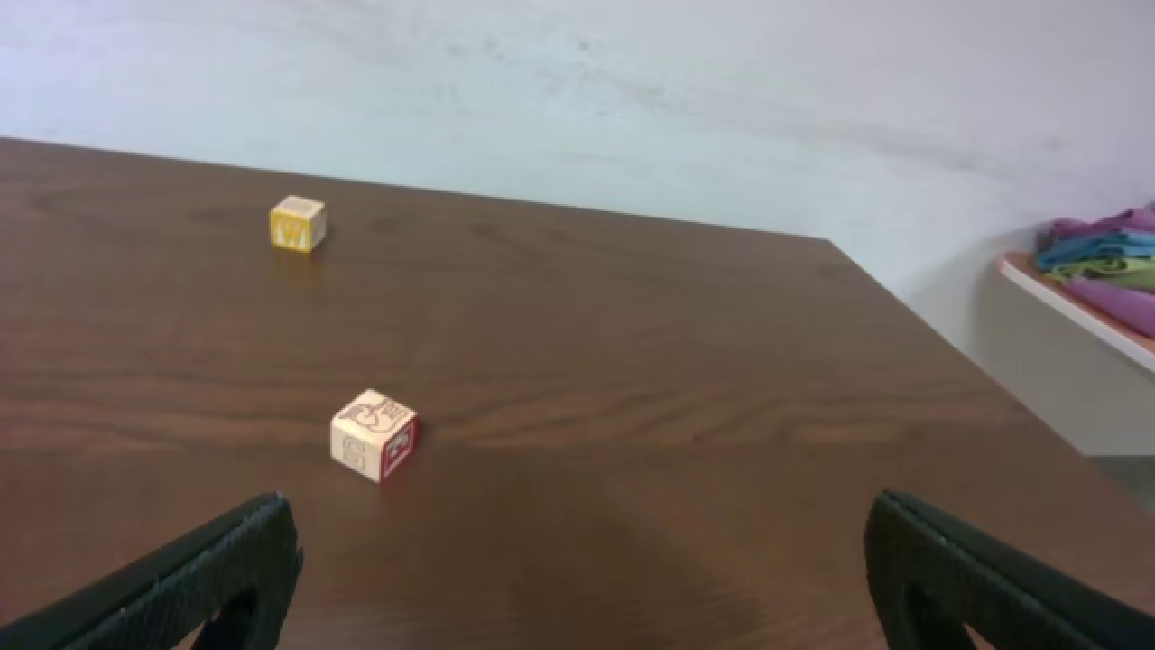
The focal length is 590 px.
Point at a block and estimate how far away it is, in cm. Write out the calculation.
Location: (374, 423)
Endpoints: (337, 415), (408, 454)
Span in the image = sqrt((408 - 337)^2 + (454 - 415)^2) = 81 px
True span: about 4.2 cm
Depth = focal length * true span / span in the image = 590 * 4.2 / 81 = 30.6 cm
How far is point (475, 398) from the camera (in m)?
0.364
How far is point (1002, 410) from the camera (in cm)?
51.2
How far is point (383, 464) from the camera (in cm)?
28.9
